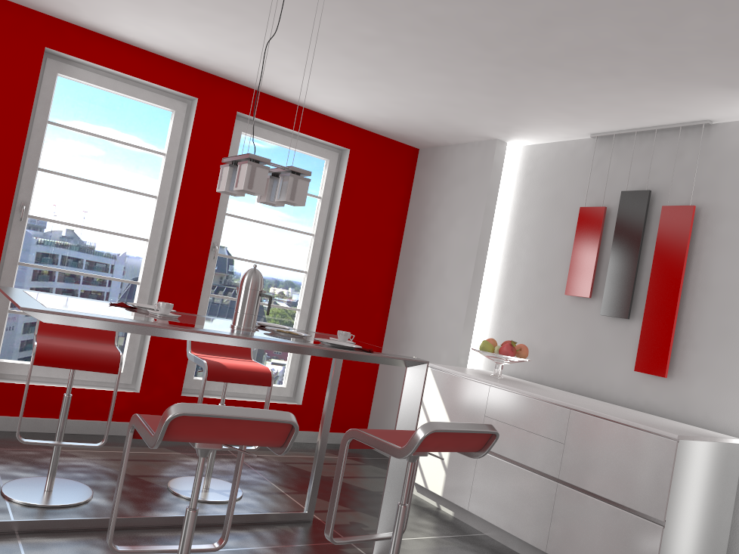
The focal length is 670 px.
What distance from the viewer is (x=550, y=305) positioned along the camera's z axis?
4.64 metres

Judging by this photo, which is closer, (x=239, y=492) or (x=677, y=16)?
(x=677, y=16)

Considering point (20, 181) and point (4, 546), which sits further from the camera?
point (20, 181)

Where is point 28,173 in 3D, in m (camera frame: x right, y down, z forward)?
(-2.17, -0.66, 4.26)

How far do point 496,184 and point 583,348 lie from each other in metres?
1.44

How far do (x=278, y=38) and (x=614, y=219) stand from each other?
7.82ft

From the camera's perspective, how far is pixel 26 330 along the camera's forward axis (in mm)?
4333

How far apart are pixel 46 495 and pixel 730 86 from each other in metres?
3.91

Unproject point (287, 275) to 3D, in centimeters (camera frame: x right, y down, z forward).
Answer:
(-66, -1, 536)

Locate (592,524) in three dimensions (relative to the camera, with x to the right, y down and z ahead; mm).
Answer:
(1103, 1225, 3334)

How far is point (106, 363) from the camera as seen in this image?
127 inches

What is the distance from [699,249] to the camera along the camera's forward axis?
384 cm

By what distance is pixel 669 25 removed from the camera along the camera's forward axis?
9.31 feet

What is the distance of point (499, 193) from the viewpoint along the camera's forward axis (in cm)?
525

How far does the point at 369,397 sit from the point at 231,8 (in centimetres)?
339

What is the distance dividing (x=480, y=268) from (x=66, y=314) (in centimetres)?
341

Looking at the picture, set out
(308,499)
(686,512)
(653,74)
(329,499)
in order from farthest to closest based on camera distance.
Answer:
(329,499)
(308,499)
(653,74)
(686,512)

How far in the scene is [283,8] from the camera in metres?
3.40

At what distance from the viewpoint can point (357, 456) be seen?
17.3 feet

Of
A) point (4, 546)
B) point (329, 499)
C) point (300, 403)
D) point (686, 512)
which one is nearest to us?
point (4, 546)

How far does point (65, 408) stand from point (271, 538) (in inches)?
47.2

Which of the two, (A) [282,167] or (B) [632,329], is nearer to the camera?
(A) [282,167]

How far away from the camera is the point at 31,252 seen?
4.32 metres
